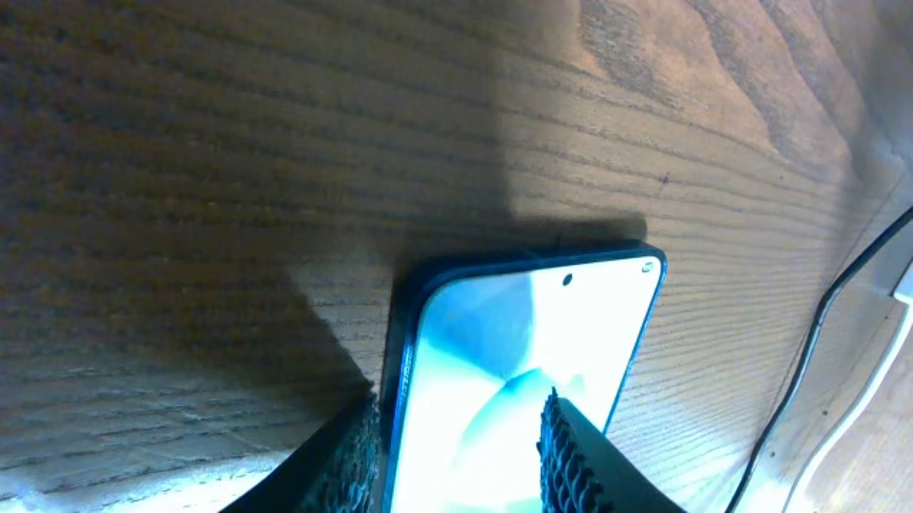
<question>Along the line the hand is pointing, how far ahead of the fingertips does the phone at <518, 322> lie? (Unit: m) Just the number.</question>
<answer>0.011</answer>
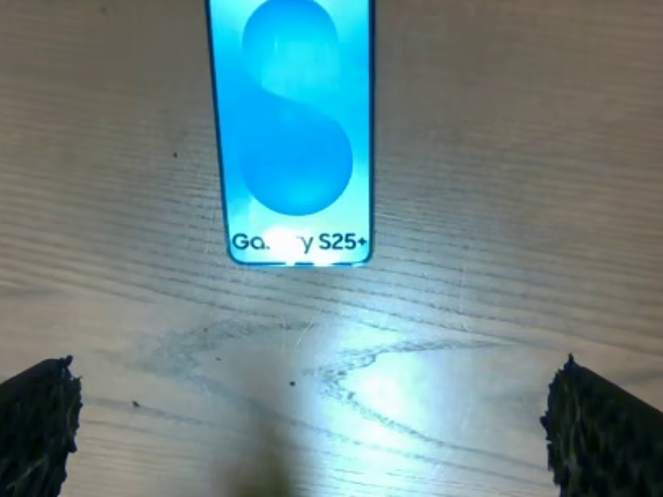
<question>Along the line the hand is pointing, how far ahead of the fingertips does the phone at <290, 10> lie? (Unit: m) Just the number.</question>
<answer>0.178</answer>
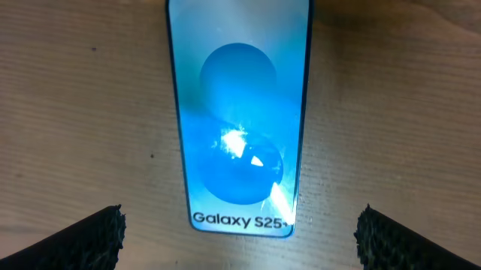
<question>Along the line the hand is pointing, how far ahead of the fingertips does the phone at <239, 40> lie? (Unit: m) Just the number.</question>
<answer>0.066</answer>
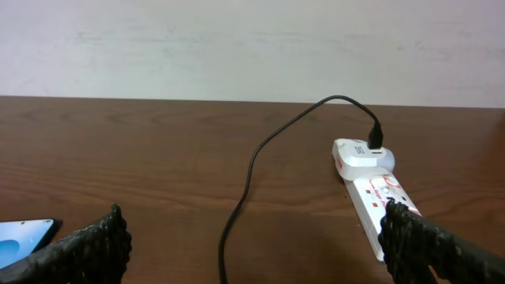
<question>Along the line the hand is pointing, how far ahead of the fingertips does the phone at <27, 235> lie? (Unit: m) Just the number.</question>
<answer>0.139</answer>
